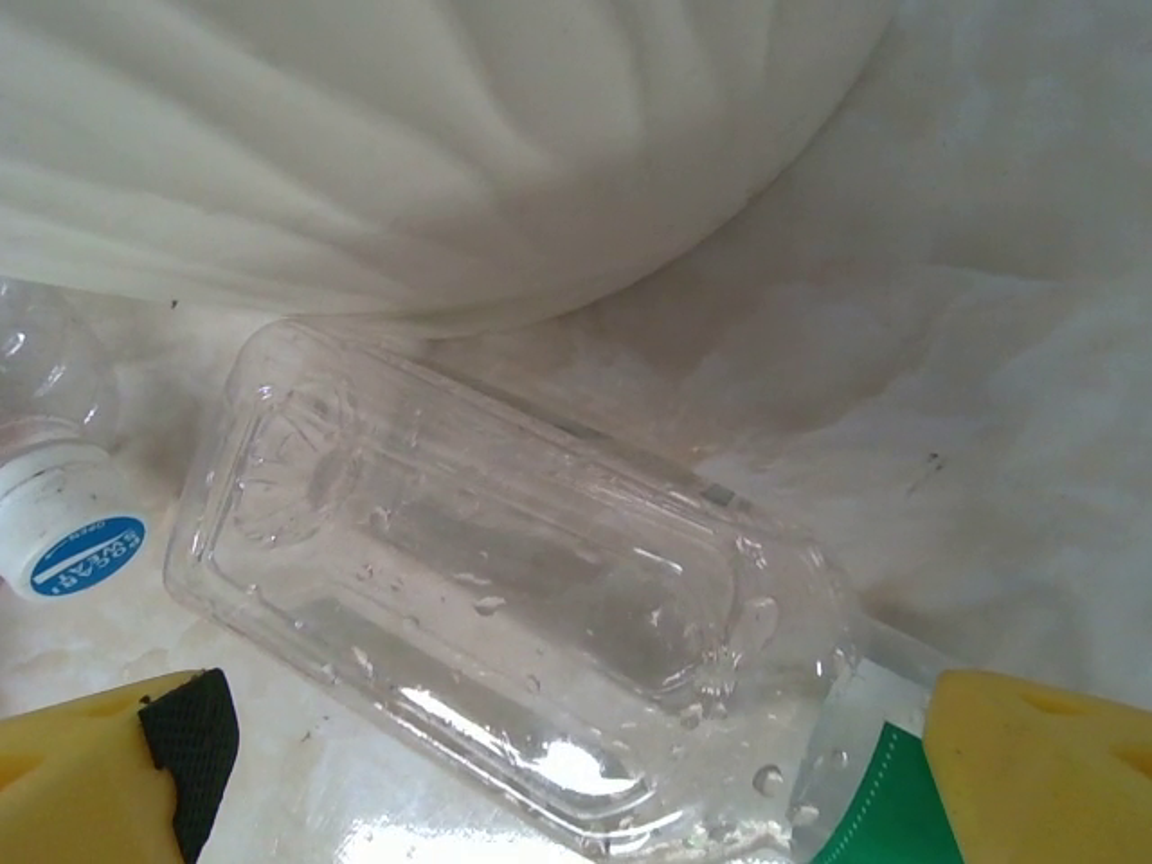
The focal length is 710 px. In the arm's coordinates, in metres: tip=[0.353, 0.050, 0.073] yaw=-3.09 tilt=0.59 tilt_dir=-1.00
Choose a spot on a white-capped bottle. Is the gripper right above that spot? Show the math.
White-capped bottle: at (74, 526)
Where the gripper would land: (670, 618)
Offset right in the image ≈ -0.119 m
Offset up in the image ≈ 0.021 m
Image right, in the arm's axes = (cos(yaw), sin(yaw)) = (cos(-3.09), sin(-3.09)) = (-0.999, -0.052)
Image up, in the arm's axes = (-sin(yaw), cos(yaw)) = (0.052, -0.999)
Move = offset right × image right + offset up × image up = -0.119 × (-0.999, -0.052) + 0.021 × (0.052, -0.999) = (0.120, -0.015) m
Goal = tip + move = (0.353, 0.050) + (0.120, -0.015) = (0.473, 0.035) m
Distance to move = √(0.120² + (-0.015)²) = 0.121 m
Lined up (within 0.02 m)? 0.121 ≥ 0.02, so no
